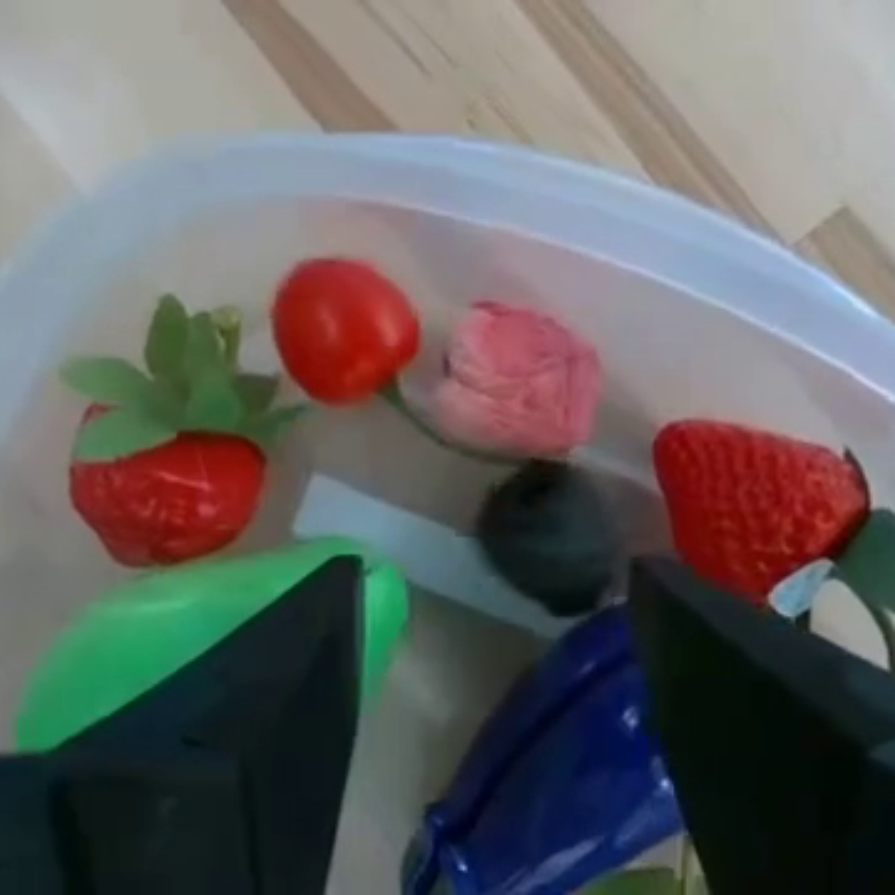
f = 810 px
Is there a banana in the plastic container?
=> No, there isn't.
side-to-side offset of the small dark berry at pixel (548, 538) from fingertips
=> 1.0 cm right.
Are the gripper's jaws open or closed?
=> The gripper's jaws are open.
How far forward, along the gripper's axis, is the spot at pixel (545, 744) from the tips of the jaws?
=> 0.7 cm.
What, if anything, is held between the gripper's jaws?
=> The gripper isn't holding anything between its jaws.
